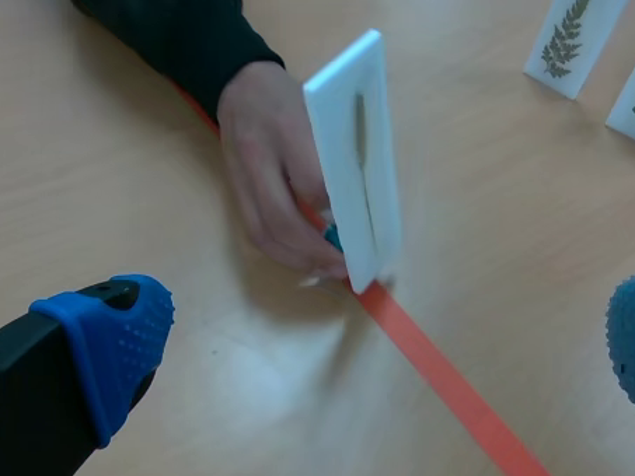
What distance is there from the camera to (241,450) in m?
0.283

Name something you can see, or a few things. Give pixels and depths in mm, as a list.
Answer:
- fern-like frond (581,20): 456 mm

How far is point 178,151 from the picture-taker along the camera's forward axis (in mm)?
420

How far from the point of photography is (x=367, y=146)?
27.4cm

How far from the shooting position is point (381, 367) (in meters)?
0.317

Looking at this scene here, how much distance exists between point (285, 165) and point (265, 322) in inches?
3.82

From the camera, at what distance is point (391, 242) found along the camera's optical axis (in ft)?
1.120

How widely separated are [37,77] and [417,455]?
41.5cm

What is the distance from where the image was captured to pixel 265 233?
13.63 inches

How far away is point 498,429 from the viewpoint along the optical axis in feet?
0.970

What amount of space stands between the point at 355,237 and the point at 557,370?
15.0 centimetres

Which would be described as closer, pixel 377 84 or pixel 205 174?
pixel 377 84

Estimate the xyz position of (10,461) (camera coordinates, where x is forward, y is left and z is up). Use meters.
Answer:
(0.074, 0.042, -0.030)

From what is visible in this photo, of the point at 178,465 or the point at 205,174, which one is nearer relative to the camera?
the point at 178,465

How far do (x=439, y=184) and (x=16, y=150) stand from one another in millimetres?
310

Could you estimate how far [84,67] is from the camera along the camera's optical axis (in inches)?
18.76

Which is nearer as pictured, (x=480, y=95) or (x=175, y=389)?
(x=175, y=389)

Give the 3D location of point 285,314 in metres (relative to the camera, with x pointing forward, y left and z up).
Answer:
(0.336, 0.019, -0.047)
